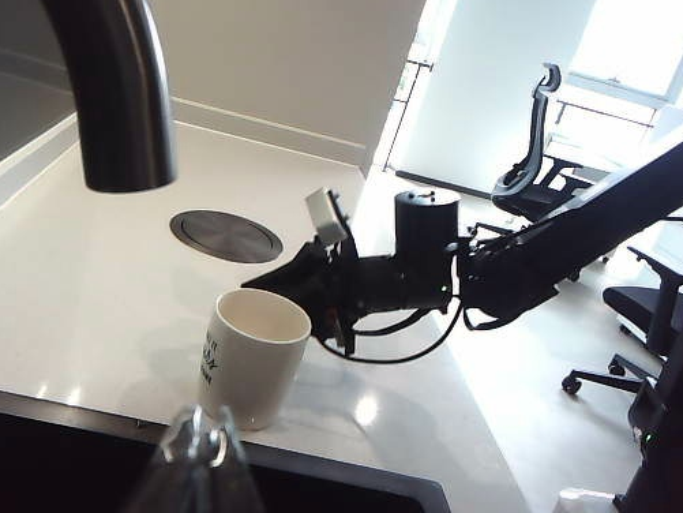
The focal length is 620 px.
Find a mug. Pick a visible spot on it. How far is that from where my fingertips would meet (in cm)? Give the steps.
Where the fingertips would meet: at (207, 435), depth ≈ 9.5 cm
Mug: at (252, 358), depth ≈ 50.5 cm
Forward = object depth - fingertip depth = 50.5 - 9.5 = 41.0 cm
Right of the fingertips ≈ -0.3 cm
Down from the fingertips ≈ 10.1 cm
Total distance = sqrt(forward^2 + right^2 + down^2) = sqrt(41.0^2 + (-0.3)^2 + 10.1^2) = 42.2 cm
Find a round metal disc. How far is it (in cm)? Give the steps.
Pixel: (225, 235)
Edge pixels: (170, 220), (281, 252)
Size in pixels = sqrt((281 - 170)^2 + (252 - 220)^2) = 116 px
Physical size ≈ 16.7 cm
Distance = focal length * physical size / size in pixels = 620 * 16.7 / 116 = 89.3 cm
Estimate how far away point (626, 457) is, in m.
2.013
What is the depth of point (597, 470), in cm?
191.6
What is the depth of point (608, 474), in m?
1.907
